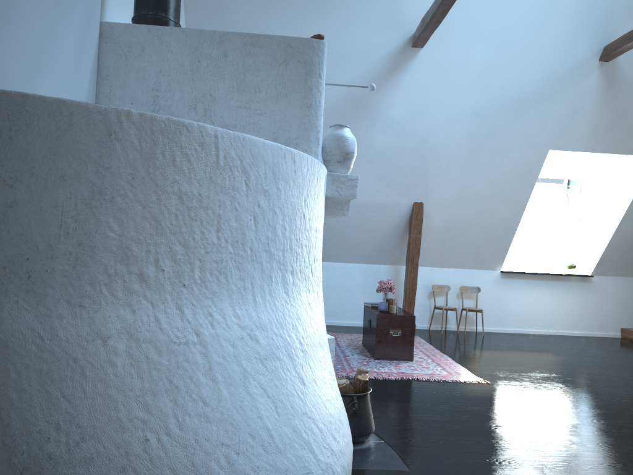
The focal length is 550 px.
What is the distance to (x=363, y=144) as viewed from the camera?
701 centimetres

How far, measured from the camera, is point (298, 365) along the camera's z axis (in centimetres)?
206

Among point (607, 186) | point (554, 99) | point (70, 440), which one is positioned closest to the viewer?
point (70, 440)

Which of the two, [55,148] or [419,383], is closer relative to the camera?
[55,148]

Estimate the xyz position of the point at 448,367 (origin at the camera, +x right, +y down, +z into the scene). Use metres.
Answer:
(1.36, 1.34, 5.66)

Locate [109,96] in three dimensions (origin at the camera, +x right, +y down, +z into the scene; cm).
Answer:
(-108, -73, 286)

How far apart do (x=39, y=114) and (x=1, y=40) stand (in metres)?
0.53

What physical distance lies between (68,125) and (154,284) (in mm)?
542

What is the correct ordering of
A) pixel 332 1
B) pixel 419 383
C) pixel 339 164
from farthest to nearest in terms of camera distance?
pixel 332 1, pixel 419 383, pixel 339 164

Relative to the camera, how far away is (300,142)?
116 inches

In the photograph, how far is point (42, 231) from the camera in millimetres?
1598

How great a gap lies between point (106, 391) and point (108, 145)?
0.73 m

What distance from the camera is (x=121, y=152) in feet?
5.57

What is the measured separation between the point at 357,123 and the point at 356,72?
0.67 metres

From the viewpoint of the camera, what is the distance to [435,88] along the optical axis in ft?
21.5

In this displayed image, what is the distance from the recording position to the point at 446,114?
676cm

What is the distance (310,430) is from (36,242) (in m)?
1.06

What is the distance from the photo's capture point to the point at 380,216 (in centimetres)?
777

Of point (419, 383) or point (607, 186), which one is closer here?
point (419, 383)

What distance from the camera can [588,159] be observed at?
7.67m

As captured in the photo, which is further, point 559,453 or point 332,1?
point 332,1

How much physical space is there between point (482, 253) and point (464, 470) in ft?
18.3

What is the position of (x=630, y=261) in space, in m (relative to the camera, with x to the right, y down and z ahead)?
(4.80, 0.36, 8.38)
